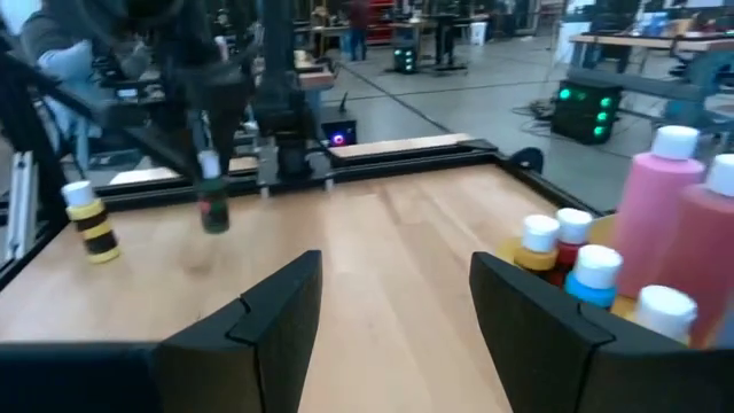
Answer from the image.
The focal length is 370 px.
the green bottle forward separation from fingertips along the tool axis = 31.1 centimeters
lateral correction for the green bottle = left 18.6 centimeters
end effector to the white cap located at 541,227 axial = 18.3 centimeters
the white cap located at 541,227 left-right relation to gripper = right
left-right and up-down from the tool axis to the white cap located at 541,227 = right 13.4 centimeters, down 7.0 centimeters
